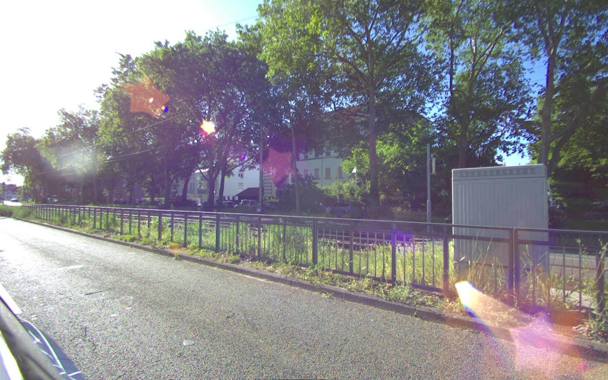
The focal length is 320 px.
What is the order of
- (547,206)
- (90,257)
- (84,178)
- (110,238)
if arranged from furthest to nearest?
1. (84,178)
2. (110,238)
3. (90,257)
4. (547,206)

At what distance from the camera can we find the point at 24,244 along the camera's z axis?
33.4 feet

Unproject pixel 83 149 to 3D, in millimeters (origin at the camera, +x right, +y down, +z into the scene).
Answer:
(-43405, -7730, 63585)

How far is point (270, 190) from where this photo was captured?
58.5 m

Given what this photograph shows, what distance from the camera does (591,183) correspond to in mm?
32559

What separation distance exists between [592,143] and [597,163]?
212cm

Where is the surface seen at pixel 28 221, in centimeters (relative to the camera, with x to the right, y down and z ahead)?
(-1690, 195, 1969)

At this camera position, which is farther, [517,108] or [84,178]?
[84,178]

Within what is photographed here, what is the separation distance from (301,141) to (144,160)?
1134 inches

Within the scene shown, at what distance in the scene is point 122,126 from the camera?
105 ft

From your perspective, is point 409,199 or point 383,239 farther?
point 409,199

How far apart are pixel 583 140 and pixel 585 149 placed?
1.71 metres

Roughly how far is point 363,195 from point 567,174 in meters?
22.7

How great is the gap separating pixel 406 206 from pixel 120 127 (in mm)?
34468

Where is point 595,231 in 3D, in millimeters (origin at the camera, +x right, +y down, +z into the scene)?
(2900, 401, 3097)

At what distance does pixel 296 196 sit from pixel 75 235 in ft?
64.3

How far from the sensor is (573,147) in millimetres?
32230

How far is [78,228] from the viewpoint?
1369 centimetres

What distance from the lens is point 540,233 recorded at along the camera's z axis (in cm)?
361

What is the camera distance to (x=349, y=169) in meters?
43.8

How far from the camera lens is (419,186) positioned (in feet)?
119

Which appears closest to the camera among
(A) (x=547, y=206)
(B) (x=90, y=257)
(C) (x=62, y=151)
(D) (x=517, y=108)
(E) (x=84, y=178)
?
(A) (x=547, y=206)
